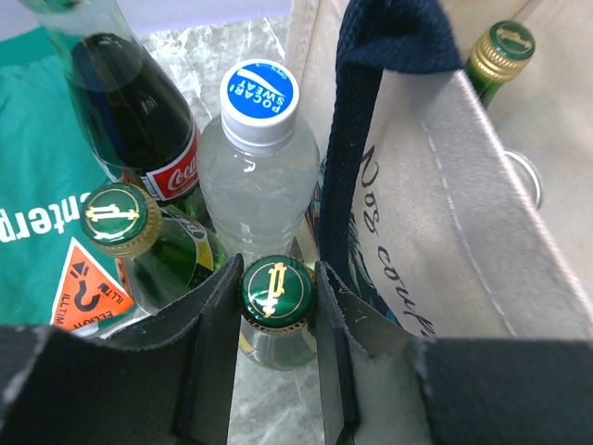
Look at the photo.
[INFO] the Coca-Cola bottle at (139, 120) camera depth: 16.0 centimetres
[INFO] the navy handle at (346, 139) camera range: 12.1 centimetres
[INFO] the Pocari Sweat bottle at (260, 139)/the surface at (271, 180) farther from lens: The surface at (271, 180)
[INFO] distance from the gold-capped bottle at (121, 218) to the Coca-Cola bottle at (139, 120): 5.1 centimetres
